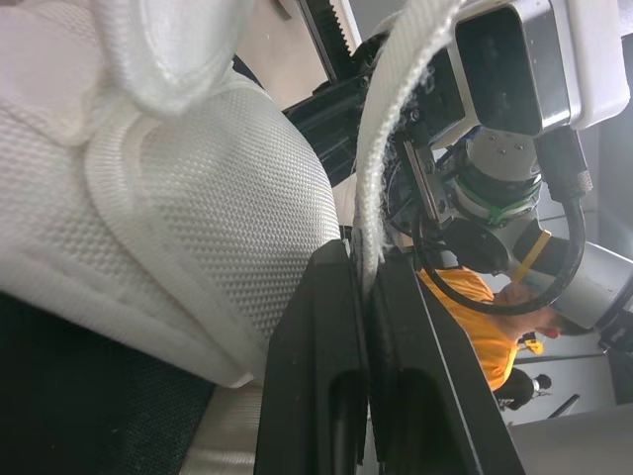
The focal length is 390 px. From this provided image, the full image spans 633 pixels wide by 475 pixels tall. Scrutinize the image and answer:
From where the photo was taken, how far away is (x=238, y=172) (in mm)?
90

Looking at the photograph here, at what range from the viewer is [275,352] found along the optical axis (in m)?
0.06

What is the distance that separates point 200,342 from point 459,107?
120 mm

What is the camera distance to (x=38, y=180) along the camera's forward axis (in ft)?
0.20

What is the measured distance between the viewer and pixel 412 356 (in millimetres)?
58

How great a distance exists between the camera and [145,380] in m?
0.08

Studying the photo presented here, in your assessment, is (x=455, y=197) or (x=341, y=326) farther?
(x=455, y=197)

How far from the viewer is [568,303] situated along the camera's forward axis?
0.970 feet

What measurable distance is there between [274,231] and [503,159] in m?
0.19

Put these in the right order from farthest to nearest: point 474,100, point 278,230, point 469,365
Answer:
point 474,100, point 278,230, point 469,365

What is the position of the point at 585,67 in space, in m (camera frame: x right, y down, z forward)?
(0.071, -0.045, 0.104)

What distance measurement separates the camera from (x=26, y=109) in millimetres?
63

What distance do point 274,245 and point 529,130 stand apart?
86 millimetres

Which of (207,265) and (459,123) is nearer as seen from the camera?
(207,265)

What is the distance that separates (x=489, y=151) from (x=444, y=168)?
0.04 metres

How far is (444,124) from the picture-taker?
0.14 meters

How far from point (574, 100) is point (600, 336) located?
246 mm

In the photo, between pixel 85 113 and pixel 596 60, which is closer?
pixel 85 113

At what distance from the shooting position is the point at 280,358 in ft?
0.20

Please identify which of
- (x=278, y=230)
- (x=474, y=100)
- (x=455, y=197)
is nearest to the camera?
(x=278, y=230)

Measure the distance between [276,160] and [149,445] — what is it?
0.07 metres

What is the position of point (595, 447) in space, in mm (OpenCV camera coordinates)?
(163, 125, 229)

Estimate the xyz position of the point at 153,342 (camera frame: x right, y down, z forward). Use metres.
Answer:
(-0.030, 0.019, 0.070)
